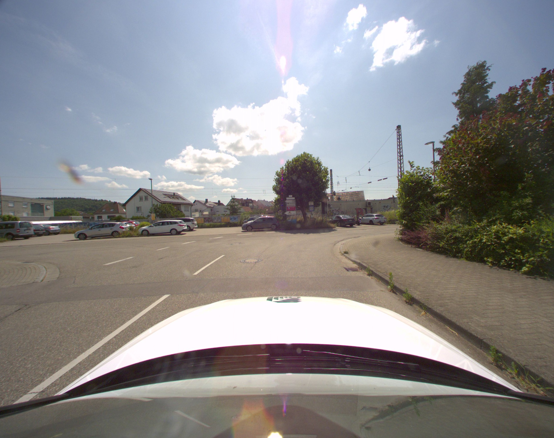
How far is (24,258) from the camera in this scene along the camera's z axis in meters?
11.3

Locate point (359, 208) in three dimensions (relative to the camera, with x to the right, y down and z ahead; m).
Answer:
(12.41, -1.44, 32.65)

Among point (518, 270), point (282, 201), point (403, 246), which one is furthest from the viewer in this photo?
point (282, 201)

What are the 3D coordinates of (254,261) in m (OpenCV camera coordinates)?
(-0.93, 1.52, 7.42)

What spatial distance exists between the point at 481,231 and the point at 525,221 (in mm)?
878

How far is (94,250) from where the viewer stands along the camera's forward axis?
13.2m

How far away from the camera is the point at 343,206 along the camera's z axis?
106 ft

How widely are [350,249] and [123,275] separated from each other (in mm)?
8492

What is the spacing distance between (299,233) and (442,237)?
13500mm

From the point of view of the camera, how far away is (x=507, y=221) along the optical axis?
16.8 ft

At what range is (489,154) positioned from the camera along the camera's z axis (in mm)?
6449

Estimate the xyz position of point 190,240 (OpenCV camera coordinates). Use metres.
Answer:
(-7.45, 1.81, 17.00)

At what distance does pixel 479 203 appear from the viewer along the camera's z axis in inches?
252

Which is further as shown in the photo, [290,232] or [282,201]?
[282,201]

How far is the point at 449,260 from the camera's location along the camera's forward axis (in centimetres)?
568

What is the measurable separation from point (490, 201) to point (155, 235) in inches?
914

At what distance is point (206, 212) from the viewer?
73997mm

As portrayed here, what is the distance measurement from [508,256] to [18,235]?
116 ft

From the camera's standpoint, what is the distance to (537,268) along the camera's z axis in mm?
4227

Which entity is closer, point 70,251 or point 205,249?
point 205,249

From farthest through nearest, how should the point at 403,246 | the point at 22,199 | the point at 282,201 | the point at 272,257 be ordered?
1. the point at 22,199
2. the point at 282,201
3. the point at 403,246
4. the point at 272,257

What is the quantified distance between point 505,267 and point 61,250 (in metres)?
21.5
